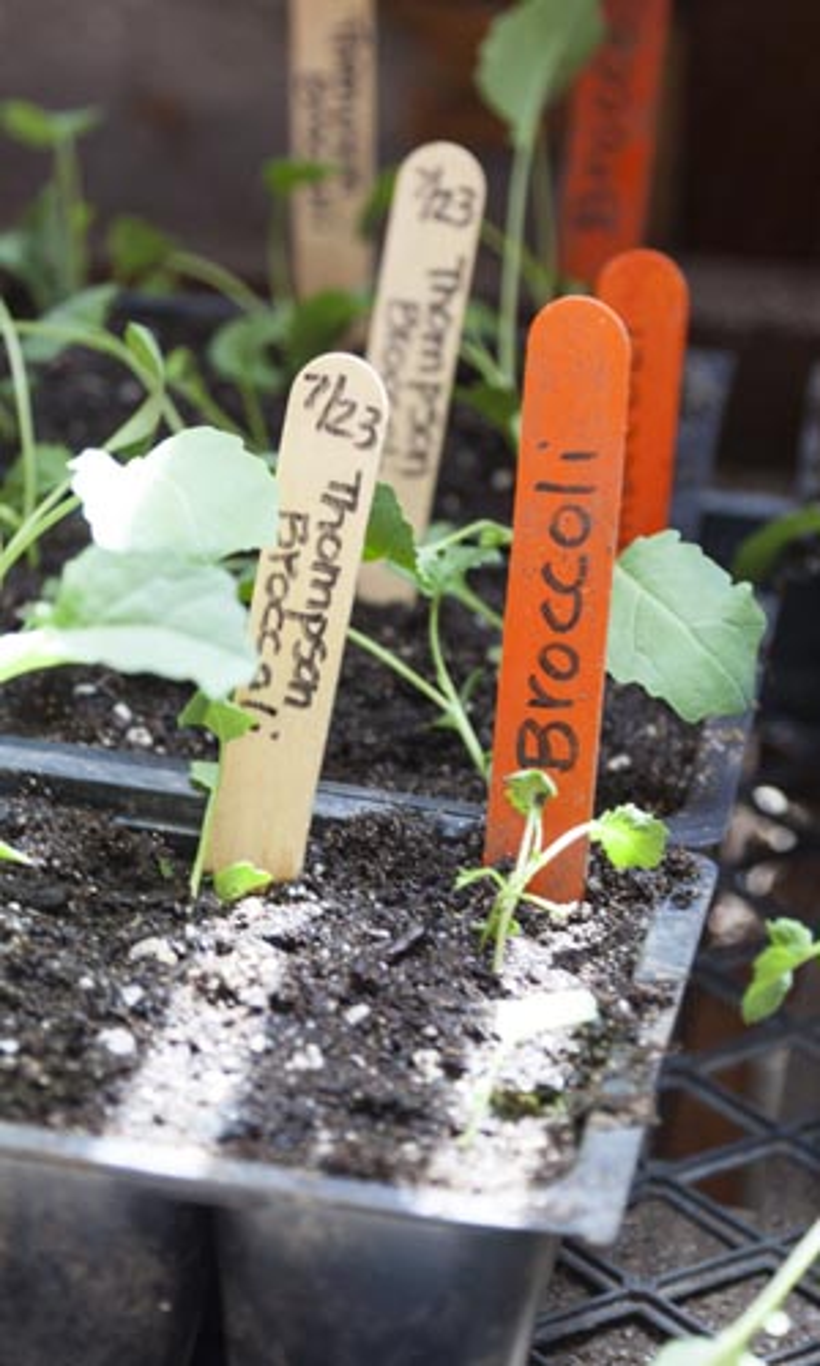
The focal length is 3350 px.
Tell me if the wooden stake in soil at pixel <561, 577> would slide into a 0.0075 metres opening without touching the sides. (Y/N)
N

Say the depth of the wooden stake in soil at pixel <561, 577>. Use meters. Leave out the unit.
0.632

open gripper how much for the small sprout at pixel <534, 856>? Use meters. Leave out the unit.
0.038

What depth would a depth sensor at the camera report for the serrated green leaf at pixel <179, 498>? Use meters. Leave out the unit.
0.605

